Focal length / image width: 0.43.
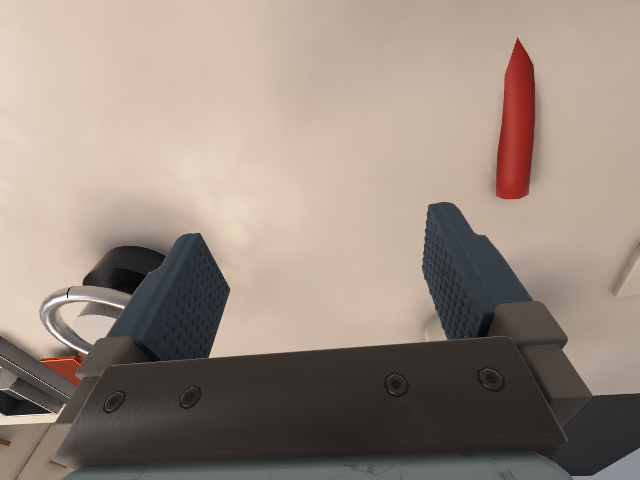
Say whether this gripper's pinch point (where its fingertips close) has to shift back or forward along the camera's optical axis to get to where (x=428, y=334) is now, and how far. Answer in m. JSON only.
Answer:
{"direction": "forward", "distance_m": 0.194}

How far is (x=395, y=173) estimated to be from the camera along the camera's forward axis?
8.49 inches

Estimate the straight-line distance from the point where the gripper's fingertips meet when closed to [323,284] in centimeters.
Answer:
16.8

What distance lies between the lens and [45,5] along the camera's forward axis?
6.13 inches

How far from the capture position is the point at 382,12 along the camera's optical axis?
156 mm

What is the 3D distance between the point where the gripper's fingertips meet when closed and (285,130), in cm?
10.5

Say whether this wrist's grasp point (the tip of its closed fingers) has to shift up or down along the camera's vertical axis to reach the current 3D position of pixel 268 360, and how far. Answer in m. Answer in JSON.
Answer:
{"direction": "down", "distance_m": 0.022}

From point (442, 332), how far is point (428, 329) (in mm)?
24

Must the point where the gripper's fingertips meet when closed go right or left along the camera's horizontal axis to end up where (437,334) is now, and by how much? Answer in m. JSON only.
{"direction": "right", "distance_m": 0.126}

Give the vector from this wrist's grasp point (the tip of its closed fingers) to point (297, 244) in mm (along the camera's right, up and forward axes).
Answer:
(-19, 1, 130)

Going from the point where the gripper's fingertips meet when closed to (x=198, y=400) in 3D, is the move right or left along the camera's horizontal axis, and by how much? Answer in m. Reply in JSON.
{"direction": "left", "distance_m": 0.024}

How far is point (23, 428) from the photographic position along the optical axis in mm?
1464

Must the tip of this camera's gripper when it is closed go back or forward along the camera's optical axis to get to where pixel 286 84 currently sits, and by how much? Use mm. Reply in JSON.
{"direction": "forward", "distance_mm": 47}

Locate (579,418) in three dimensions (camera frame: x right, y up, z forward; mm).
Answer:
(2147, -1477, 2405)

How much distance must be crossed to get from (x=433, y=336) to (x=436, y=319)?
0.02 metres

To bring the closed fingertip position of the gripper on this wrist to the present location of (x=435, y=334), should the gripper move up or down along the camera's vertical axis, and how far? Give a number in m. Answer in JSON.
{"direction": "down", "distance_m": 0.096}

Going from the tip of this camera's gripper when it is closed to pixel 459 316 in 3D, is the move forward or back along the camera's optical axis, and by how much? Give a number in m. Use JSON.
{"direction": "back", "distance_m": 0.038}

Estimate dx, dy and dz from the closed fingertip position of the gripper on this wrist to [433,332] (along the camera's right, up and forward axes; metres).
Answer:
(0.125, -0.095, 0.185)

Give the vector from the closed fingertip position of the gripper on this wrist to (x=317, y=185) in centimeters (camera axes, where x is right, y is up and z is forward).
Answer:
(0.0, 4.7, 9.1)
